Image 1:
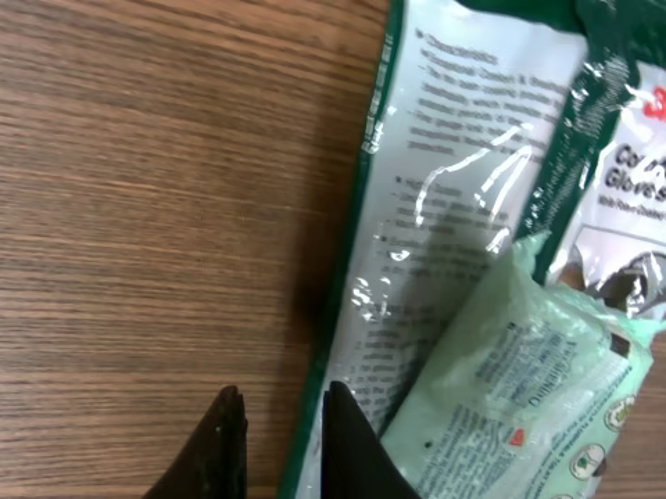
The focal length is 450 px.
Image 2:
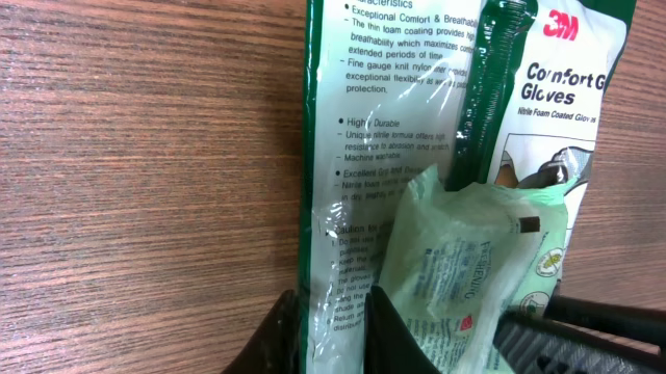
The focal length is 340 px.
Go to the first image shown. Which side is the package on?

right

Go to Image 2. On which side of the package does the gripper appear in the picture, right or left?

left

